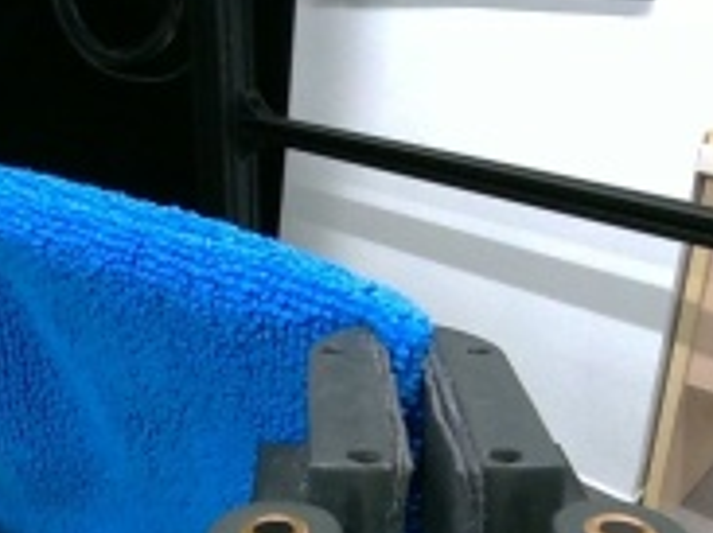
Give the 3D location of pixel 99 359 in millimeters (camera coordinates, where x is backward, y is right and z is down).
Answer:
(-149, -46, 17)

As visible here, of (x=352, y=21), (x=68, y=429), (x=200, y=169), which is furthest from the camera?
(x=352, y=21)

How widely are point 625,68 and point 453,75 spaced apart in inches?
11.78

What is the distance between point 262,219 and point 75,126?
0.354 metres

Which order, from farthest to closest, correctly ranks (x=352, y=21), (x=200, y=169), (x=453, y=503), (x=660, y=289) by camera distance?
(x=352, y=21), (x=200, y=169), (x=660, y=289), (x=453, y=503)

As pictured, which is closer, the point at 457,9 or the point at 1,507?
the point at 1,507

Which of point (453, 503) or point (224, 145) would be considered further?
point (224, 145)

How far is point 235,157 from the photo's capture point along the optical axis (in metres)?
1.436

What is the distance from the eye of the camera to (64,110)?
1.422 metres

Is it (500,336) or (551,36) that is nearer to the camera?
(551,36)

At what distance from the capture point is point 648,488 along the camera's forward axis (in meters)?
1.458

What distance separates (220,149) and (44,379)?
1.290m

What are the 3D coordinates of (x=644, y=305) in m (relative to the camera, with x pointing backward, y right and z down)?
(-1.361, 0.457, 0.064)

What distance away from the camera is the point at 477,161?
1.162m

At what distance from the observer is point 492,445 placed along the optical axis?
7.9cm

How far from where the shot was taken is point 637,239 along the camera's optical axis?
1341 mm

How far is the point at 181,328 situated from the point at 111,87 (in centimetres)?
144.2

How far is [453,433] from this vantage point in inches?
3.33

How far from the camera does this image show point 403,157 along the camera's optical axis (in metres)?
1.234

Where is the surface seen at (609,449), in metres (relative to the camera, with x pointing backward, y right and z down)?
(-1.473, 0.442, 0.321)

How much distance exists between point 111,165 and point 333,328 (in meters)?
1.485

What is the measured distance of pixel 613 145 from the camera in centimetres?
132.0

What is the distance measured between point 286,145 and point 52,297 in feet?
4.082
